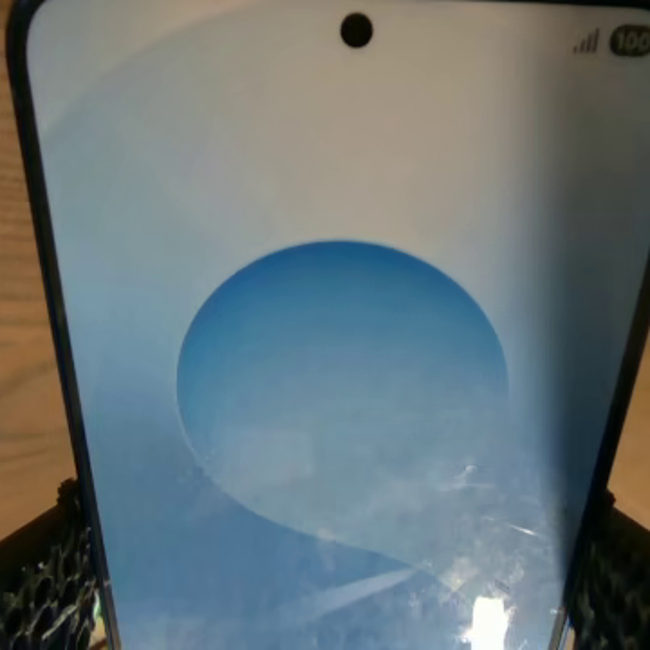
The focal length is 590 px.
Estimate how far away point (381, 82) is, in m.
0.07
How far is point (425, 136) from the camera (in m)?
0.07
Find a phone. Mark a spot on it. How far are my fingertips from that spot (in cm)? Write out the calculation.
Where the fingertips would meet: pixel (335, 533), depth ~ 9.5 cm
Phone: pixel (358, 186), depth ~ 6.9 cm
Forward = object depth - fingertip depth = 6.9 - 9.5 = -2.6 cm
Right of the fingertips ~ 0.3 cm
Down from the fingertips ~ -5.0 cm
Straight-line distance = sqrt(forward**2 + right**2 + down**2) = sqrt((-2.6)**2 + 0.3**2 + (-5.0)**2) = 5.6 cm
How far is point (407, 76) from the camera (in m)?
0.06
